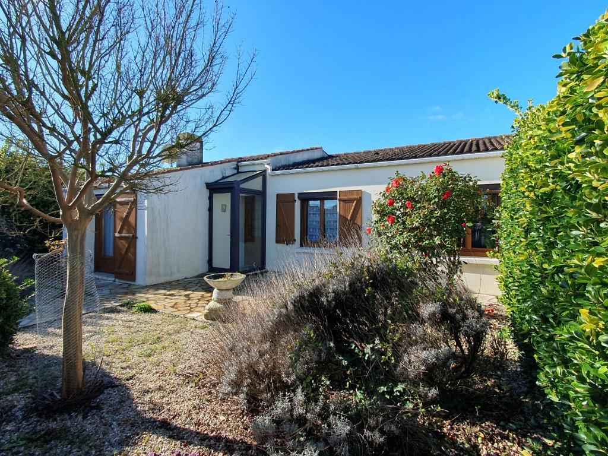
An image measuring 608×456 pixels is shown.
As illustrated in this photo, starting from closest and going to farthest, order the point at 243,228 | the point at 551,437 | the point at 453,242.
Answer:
1. the point at 551,437
2. the point at 453,242
3. the point at 243,228

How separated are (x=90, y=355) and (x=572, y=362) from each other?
512 cm

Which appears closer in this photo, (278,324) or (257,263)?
(278,324)

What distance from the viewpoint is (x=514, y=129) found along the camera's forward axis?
4.55 metres

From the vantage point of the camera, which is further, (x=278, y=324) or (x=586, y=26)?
(x=278, y=324)

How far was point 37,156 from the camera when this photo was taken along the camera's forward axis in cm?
279

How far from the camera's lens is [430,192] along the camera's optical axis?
4879 mm

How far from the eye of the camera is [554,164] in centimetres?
176

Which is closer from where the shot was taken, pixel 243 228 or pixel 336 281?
pixel 336 281

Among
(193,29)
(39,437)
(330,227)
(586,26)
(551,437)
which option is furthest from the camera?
(330,227)

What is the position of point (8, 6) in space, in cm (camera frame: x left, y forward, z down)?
(226, 224, -169)

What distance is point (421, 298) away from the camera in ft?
9.11

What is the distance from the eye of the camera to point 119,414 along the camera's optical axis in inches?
110

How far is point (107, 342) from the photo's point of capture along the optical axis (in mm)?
4527

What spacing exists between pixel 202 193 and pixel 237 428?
28.9 ft

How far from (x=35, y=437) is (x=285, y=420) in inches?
84.6

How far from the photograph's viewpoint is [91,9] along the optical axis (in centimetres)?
246

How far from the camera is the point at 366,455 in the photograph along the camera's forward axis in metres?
2.13

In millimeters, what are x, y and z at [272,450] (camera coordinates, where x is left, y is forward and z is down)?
(236, 2172, 1657)

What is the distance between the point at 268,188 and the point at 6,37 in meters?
8.34

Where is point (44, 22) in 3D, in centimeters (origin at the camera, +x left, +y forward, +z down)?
(211, 238, -167)

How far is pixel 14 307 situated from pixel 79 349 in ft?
5.99

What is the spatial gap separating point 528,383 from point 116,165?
448cm
